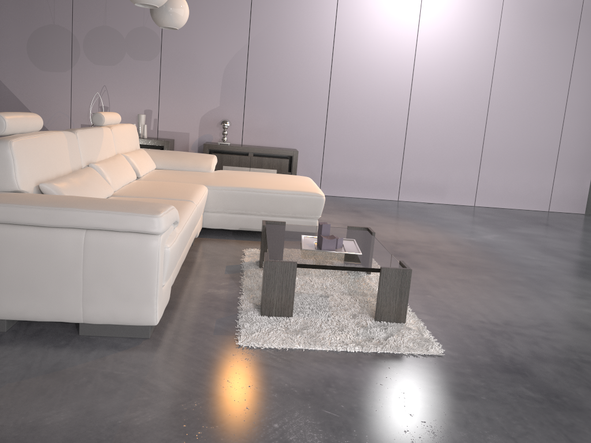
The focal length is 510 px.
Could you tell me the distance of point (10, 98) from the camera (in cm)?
588

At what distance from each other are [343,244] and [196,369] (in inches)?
46.1

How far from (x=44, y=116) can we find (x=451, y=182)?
4.97 metres

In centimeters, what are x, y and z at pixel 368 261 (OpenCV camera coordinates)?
(36, 32, 254)

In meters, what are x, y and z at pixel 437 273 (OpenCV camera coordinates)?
(0.94, 0.51, 3.39)

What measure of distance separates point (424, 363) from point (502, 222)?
3.84 metres

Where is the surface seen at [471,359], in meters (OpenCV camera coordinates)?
(0.75, 0.69, 2.17)

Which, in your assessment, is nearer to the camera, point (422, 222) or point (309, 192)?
point (309, 192)

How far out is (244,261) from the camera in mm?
3291

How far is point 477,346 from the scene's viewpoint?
2.30 meters

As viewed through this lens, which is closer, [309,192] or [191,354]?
[191,354]

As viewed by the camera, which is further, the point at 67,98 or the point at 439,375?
the point at 67,98

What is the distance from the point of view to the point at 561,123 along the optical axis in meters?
6.44

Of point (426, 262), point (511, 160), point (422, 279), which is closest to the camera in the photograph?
point (422, 279)

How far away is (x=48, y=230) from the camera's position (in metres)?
1.99

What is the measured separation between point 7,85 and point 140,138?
1707 mm

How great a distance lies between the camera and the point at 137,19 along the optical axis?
584 cm

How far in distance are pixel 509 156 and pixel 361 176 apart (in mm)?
1908

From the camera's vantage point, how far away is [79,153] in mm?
2989

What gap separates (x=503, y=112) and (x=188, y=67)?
3.88m

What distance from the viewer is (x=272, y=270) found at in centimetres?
237

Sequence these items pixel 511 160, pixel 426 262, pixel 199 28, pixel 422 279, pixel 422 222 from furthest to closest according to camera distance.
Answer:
pixel 511 160 → pixel 199 28 → pixel 422 222 → pixel 426 262 → pixel 422 279

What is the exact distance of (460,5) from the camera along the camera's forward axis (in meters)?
6.10
